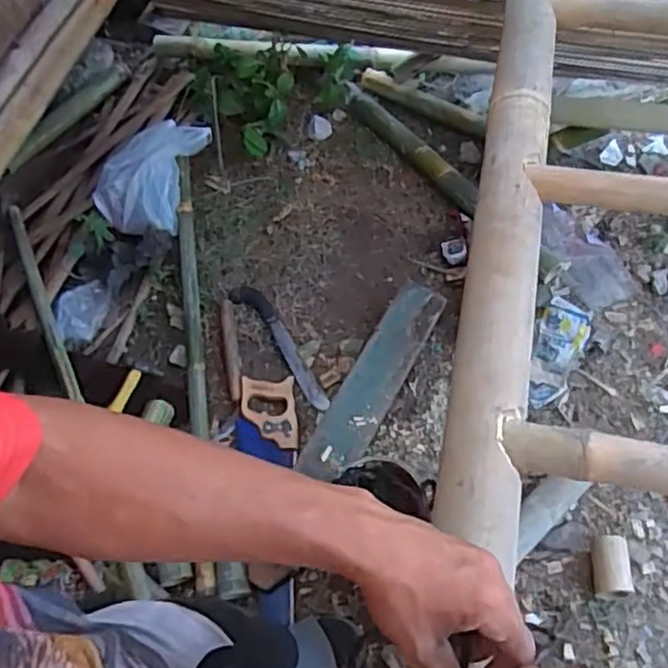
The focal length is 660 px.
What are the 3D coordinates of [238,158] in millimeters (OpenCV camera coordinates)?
(-272, -517, 1916)

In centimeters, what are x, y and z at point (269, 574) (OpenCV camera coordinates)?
(-11.6, 45.7, 133.9)

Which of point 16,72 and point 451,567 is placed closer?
point 451,567

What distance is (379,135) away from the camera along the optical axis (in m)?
1.87

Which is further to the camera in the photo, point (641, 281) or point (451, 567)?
point (641, 281)

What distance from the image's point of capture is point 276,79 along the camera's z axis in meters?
1.84

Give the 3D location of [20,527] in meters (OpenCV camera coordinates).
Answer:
(-0.164, 0.100, 0.382)

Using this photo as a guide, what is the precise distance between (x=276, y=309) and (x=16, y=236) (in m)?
0.76

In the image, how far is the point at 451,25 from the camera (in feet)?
5.50

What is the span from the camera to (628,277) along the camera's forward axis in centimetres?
159.3

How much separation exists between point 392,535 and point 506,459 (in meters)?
0.16

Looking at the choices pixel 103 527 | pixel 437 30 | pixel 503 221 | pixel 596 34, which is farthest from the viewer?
pixel 437 30

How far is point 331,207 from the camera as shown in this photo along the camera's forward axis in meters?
1.77

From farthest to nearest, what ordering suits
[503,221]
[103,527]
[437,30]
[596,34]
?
[437,30], [596,34], [503,221], [103,527]

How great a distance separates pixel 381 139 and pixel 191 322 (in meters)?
0.75

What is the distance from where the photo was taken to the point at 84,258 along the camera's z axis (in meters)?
1.77

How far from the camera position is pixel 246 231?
1.80 meters

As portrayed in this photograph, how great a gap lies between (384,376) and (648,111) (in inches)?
36.38

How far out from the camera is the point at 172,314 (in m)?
1.71

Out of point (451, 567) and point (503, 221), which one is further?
point (503, 221)

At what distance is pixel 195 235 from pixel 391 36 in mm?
787

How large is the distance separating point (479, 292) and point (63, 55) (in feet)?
4.97

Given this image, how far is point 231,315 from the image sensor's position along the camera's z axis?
1680mm
